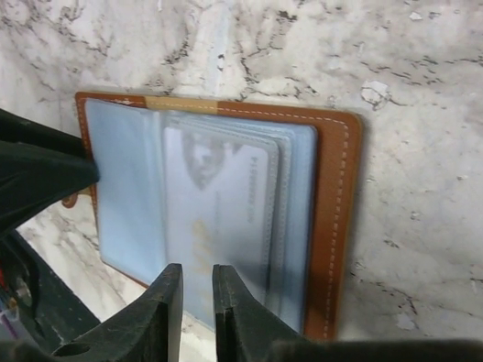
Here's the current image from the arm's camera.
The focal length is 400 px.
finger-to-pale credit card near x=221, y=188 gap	0.03 m
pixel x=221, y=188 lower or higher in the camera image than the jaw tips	higher
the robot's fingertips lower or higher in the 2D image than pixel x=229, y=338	higher
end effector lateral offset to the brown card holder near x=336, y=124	right 0.04 m
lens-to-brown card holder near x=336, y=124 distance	0.12 m
